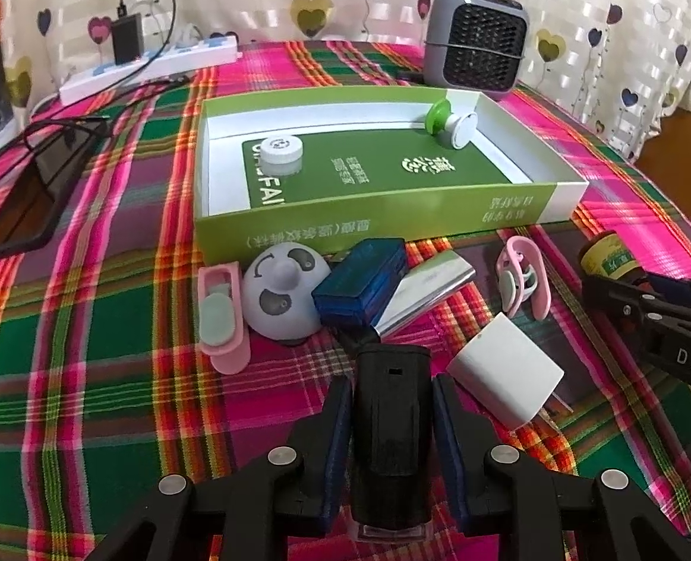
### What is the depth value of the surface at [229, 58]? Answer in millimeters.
Around 395 mm.

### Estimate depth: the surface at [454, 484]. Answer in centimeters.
About 6.9 cm from the camera.

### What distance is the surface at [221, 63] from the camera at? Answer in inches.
Its depth is about 15.6 in.

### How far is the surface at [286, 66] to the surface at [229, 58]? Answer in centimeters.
They're about 8.2 cm apart.

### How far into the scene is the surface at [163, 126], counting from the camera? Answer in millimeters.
Looks like 273 mm.

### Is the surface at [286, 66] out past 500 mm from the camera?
no

